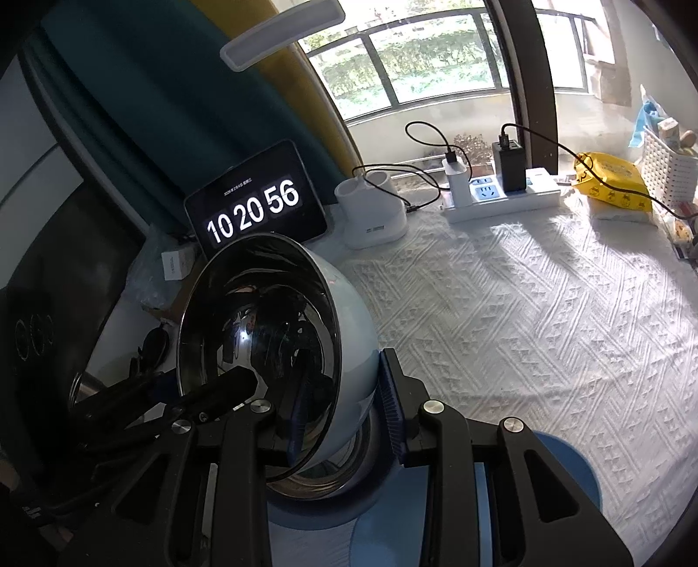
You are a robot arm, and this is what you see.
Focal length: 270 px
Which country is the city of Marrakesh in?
Marrakesh is in Morocco.
depth from camera for the spot at pixel (x=507, y=279)
Answer in cm.
26.9
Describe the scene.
A black gripper holds a round, pale object with a shiny interior above a table covered by a patterned white cloth. Behind it are a screen showing the time, a power strip with plugs and cables, and a yellow packet. Daylight comes through a window beside dark teal and yellow curtains.
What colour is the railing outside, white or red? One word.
Dark
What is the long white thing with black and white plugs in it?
A power strip
